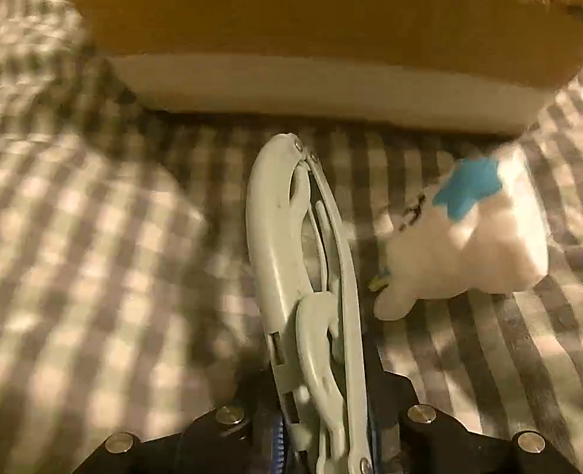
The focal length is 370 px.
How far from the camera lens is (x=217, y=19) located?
120 millimetres

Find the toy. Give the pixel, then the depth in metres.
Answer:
(479, 239), 0.099 metres

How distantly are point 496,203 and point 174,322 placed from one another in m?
0.12

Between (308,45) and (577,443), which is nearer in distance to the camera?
(577,443)

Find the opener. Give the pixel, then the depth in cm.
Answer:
(307,299), 8.7 cm

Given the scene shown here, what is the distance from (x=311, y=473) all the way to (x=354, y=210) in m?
0.12

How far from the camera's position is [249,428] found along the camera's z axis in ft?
0.26

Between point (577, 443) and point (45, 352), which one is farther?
point (45, 352)

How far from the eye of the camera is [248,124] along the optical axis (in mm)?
198

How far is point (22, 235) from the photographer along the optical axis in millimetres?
111

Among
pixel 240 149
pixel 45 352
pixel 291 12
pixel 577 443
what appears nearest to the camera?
pixel 577 443

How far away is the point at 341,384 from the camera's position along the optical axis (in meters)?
0.08

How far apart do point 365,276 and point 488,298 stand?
2.04 inches

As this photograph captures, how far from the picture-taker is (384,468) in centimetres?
6.5

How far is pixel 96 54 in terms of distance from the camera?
0.18 m

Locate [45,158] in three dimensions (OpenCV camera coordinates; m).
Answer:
(-0.110, -0.036, 0.133)

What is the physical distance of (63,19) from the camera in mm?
193

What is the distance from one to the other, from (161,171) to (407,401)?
0.15 metres

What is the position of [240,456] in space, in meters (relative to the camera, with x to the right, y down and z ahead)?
(-0.012, 0.048, 0.070)
